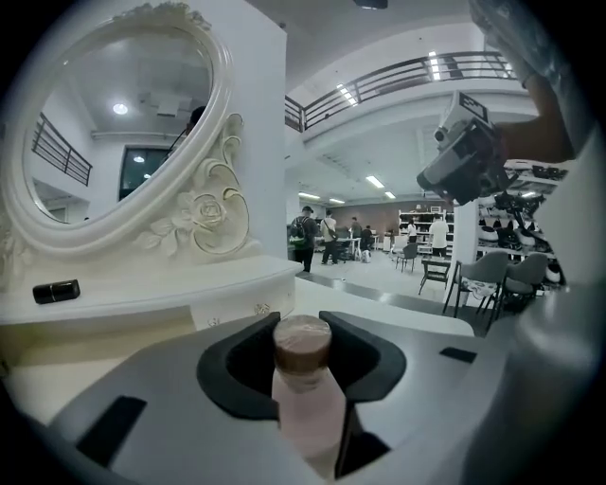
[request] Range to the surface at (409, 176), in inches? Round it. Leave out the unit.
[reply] 126
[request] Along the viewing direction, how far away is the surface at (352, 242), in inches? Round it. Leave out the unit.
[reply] 183
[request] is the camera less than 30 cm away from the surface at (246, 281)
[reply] Yep.
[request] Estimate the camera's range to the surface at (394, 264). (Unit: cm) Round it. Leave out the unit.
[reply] 365
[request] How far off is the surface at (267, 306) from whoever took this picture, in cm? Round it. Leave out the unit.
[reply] 20
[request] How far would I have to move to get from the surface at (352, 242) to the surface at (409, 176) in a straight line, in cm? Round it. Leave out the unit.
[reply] 264
